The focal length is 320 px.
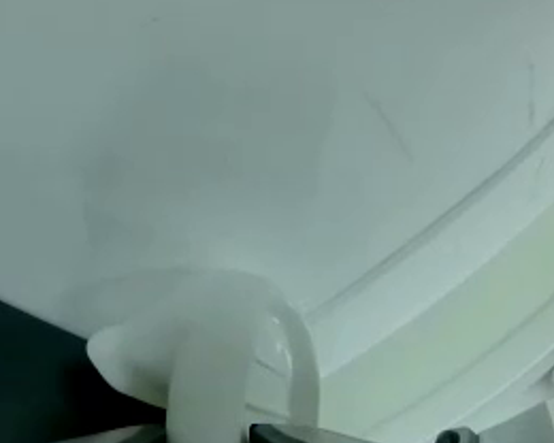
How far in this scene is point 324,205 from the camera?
0.472 ft

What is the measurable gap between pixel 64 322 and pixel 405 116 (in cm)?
17.1

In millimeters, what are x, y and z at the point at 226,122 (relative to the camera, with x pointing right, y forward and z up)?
(-16, 104, 33)

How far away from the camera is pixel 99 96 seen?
0.082 metres

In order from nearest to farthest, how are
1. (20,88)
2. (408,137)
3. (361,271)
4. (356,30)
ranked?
(20,88), (356,30), (408,137), (361,271)

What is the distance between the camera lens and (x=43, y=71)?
0.232 feet

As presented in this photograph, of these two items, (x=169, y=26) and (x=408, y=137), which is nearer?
(x=169, y=26)

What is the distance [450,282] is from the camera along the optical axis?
0.239 metres

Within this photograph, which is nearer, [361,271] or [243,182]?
[243,182]

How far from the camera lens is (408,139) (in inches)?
5.63

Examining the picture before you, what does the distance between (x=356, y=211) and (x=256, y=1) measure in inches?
3.88

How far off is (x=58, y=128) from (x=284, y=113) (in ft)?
0.239

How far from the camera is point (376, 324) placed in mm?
228

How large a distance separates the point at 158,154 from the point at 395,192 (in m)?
0.112

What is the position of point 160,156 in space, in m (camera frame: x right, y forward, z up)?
(-0.037, 0.100, 0.022)

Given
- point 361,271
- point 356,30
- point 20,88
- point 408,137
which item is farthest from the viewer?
point 361,271

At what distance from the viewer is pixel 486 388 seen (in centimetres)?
137.9

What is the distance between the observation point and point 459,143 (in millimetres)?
159

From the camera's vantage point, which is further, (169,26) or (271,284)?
(271,284)

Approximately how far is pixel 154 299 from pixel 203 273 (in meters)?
0.025

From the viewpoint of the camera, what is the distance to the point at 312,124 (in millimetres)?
119

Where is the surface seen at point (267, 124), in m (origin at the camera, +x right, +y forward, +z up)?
(-0.003, 0.111, 0.033)
